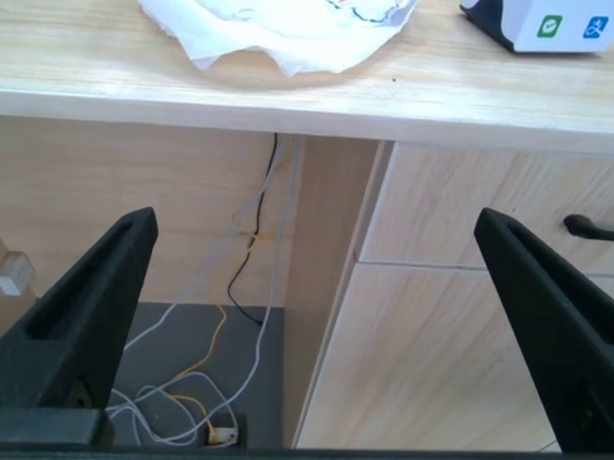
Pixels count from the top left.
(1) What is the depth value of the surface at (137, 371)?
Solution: about 109.1 cm
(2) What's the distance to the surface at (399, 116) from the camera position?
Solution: about 29.1 cm
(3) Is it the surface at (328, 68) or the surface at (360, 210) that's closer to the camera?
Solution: the surface at (328, 68)
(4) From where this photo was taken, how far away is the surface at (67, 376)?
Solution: about 7.4 cm
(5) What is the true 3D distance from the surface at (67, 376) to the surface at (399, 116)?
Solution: about 26.3 cm
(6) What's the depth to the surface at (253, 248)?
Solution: about 106.4 cm
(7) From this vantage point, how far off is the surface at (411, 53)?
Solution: about 34.4 cm
